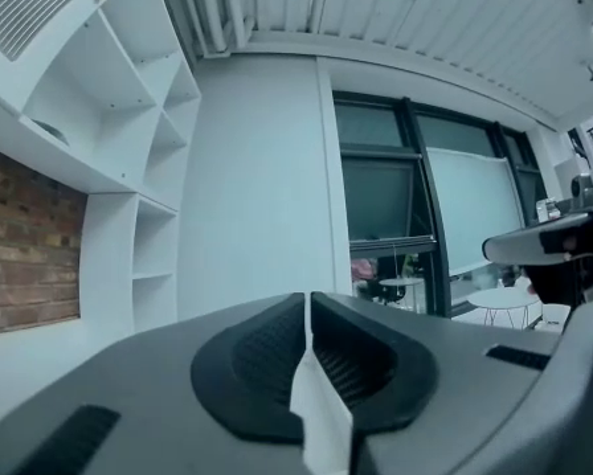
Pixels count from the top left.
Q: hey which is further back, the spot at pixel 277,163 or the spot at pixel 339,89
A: spot at pixel 339,89
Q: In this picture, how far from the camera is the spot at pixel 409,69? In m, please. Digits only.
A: 1.22
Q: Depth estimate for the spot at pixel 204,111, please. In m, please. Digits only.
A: 1.12
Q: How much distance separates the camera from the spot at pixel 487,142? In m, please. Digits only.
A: 1.76
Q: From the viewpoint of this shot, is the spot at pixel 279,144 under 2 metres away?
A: yes
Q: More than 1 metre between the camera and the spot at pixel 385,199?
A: yes
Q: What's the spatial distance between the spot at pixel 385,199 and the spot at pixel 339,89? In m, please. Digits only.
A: 1.12
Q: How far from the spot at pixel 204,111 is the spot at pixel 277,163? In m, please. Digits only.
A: 0.65
